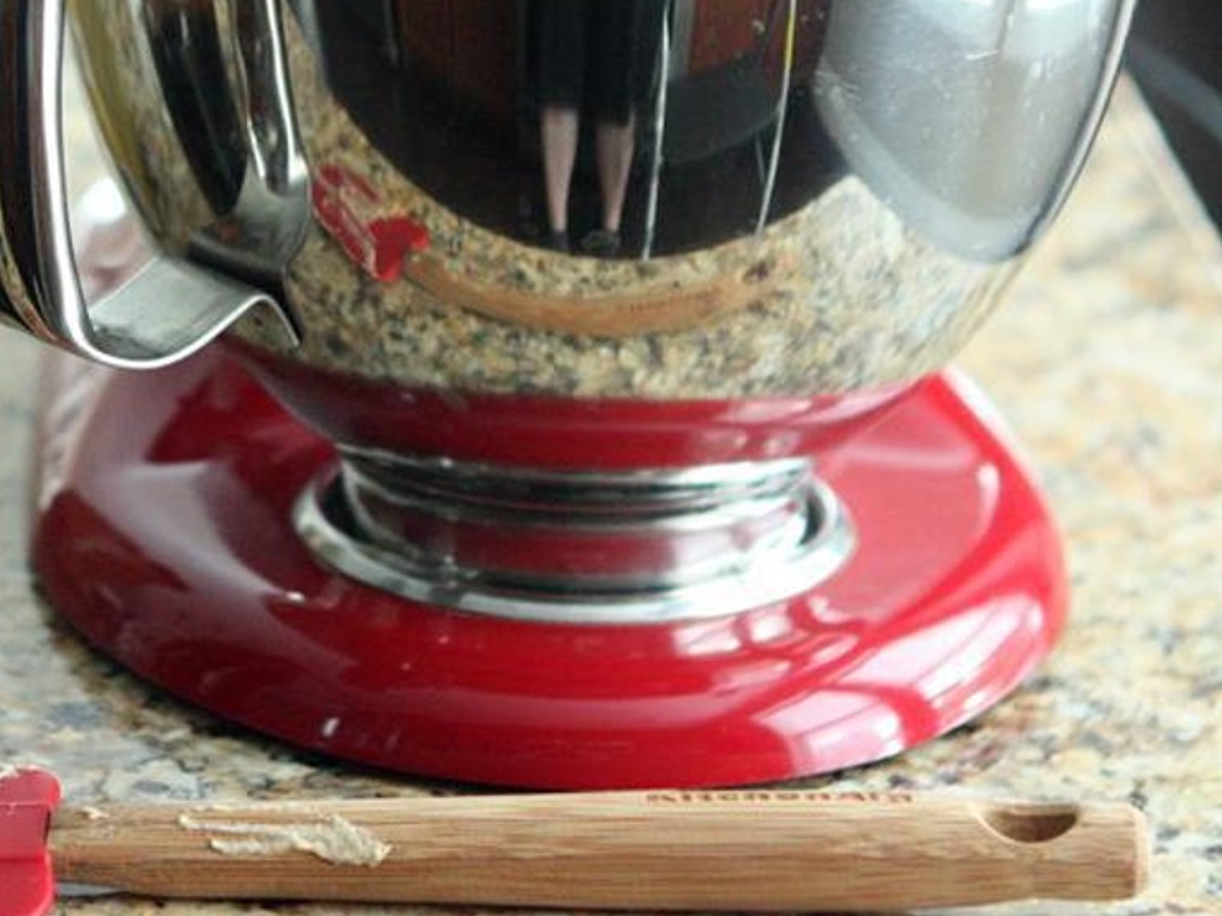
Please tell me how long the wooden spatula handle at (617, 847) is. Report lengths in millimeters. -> approximately 188 mm
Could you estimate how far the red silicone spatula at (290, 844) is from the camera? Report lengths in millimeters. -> approximately 877 mm
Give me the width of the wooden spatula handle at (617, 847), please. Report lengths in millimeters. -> approximately 18 mm
